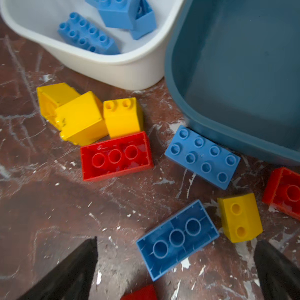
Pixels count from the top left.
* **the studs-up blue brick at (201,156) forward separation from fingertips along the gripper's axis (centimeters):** 8
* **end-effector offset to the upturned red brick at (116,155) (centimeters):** 6 left, 1 up, 8 forward
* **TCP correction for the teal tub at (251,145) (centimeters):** 5 right, 4 up
